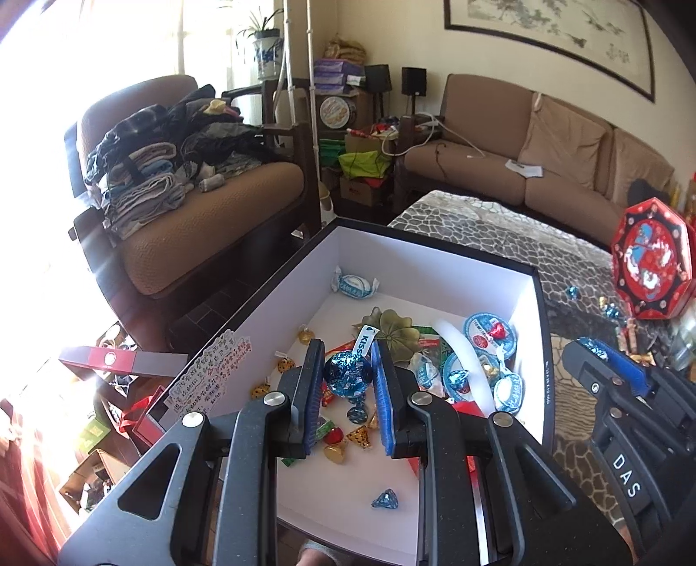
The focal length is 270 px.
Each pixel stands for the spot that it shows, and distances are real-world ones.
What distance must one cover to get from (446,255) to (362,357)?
26.2 centimetres

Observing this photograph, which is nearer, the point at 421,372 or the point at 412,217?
the point at 421,372

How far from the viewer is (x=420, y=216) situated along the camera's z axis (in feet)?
2.048

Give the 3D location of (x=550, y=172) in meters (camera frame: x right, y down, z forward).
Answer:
(1.133, -0.599, 1.078)

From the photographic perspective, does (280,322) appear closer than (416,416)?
No

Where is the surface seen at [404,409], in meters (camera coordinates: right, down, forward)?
(0.018, 0.039, 0.073)

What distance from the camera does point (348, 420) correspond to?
25.6cm

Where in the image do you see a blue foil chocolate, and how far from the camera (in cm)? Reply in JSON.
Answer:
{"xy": [347, 375], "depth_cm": 10.2}

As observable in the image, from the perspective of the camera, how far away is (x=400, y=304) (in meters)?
0.395

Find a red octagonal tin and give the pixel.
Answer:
(653, 257)

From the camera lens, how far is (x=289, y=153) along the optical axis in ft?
3.130

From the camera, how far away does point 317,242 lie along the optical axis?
33.2cm

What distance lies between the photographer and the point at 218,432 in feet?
0.214

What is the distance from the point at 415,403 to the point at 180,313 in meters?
0.762

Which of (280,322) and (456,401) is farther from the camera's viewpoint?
(280,322)

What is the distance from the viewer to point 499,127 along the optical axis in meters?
1.242

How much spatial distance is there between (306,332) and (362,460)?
18.1 cm

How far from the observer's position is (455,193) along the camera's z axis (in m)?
1.158

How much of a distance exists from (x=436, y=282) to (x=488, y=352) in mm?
123
